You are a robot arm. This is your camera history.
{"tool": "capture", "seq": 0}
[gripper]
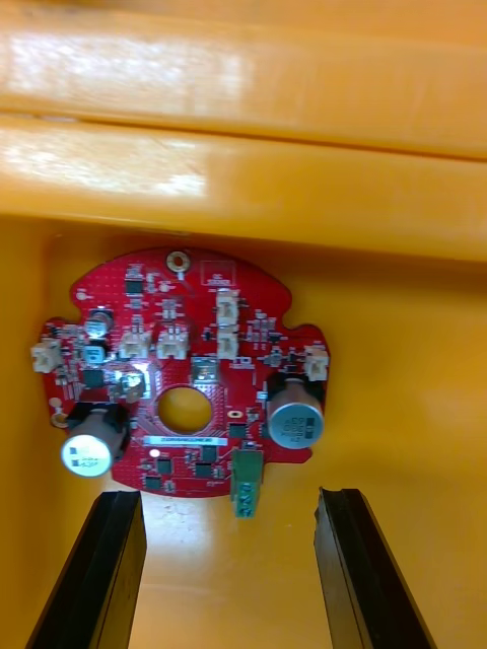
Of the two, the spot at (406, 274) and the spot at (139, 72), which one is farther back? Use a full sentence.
Between the spot at (406, 274) and the spot at (139, 72), the object deeper in the scene is the spot at (406, 274).
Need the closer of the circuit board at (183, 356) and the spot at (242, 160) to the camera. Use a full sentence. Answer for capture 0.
For the circuit board at (183, 356) versus the spot at (242, 160), closer to the camera is the spot at (242, 160).
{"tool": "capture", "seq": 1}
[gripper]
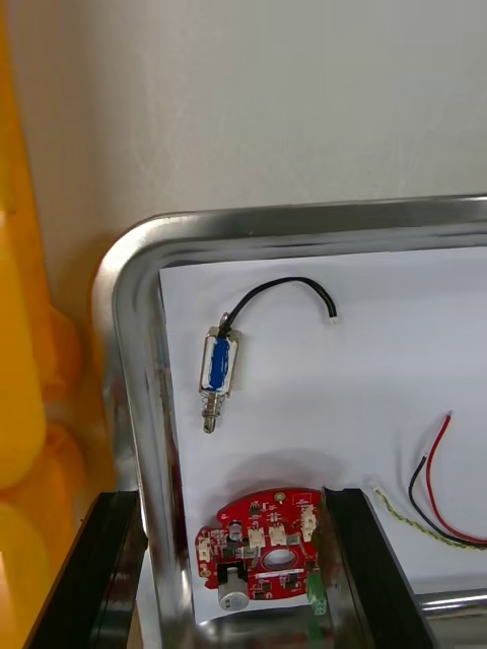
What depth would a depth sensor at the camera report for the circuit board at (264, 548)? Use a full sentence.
The estimated depth of the circuit board at (264, 548) from the camera is 0.22 meters.
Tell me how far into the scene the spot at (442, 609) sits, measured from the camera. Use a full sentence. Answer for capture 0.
From where the picture was taken, the spot at (442, 609) is about 0.15 meters away.
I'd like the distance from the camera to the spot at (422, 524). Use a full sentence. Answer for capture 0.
From the lens, the spot at (422, 524) is about 0.14 meters away.
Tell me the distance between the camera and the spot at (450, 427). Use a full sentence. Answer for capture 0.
The z-distance from the camera to the spot at (450, 427) is 0.14 meters.
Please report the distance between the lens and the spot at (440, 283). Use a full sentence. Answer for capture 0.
Along the camera's viewing axis, the spot at (440, 283) is 0.12 meters out.
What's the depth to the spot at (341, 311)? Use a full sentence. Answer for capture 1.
The z-distance from the camera to the spot at (341, 311) is 0.20 meters.
